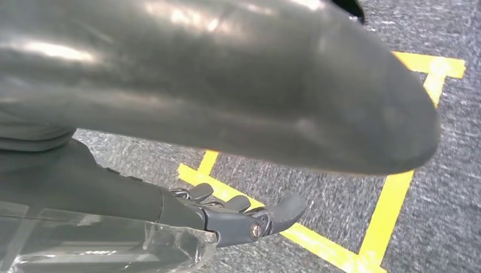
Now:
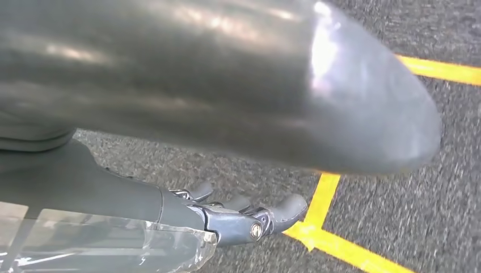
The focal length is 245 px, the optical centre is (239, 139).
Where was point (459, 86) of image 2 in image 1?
out of view
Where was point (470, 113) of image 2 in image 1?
out of view
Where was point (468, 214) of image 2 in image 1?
out of view
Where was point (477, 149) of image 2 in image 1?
out of view
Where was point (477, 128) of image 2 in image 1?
out of view
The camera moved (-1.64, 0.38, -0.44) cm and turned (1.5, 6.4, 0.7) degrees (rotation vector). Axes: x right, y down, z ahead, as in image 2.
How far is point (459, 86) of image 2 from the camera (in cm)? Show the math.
Same point in image 1: out of view, so can't triangulate
Depth by eye: about 34.4 cm
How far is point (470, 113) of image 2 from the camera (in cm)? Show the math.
Same point in image 1: out of view, so can't triangulate
Depth by eye: about 33.4 cm
